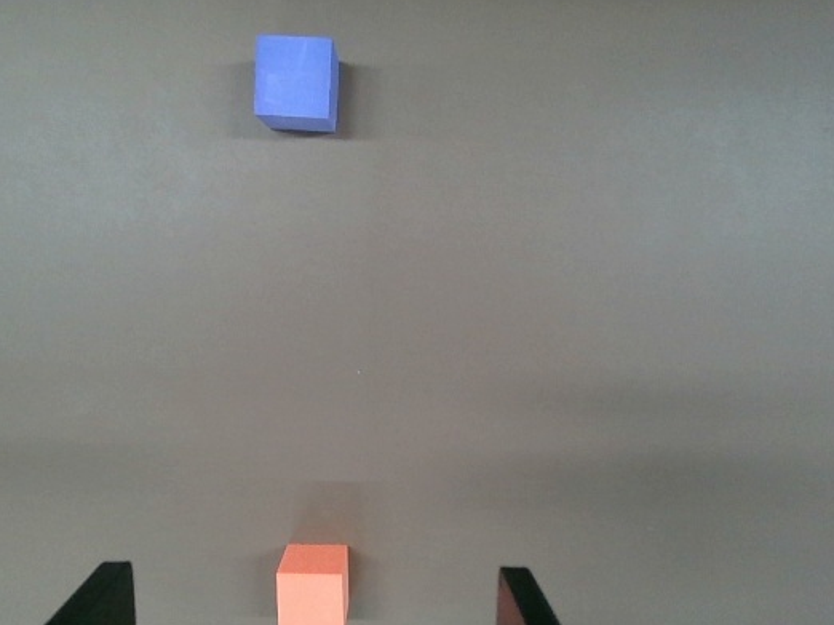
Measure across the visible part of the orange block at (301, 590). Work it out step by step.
Real size ≈ 6.4 cm
Edges: (277, 590), (347, 590)
Size in pixels = 347 - 277 = 70 px
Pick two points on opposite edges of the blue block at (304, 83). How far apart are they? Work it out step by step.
Real size ≈ 6.4 cm
Edges: (256, 82), (338, 85)
Size in pixels = √((338 - 256)² + (85 - 82)²) = 82 px
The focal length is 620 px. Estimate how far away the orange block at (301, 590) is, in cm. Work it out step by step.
Depth = focal length × real size / size in pixels = 620 × 6.4 / 70 = 56.7 cm
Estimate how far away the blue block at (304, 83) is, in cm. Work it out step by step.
Depth = focal length × real size / size in pixels = 620 × 6.4 / 82 = 48.4 cm
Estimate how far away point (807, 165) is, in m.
0.531
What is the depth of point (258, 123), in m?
0.548
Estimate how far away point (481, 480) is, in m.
0.594
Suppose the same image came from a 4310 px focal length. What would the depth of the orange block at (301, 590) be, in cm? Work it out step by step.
Depth = focal length × real size / size in pixels = 4310 × 6.4 / 70 = 394.1 cm
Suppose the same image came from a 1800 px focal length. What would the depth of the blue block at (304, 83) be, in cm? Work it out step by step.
Depth = focal length × real size / size in pixels = 1800 × 6.4 / 82 = 140.5 cm
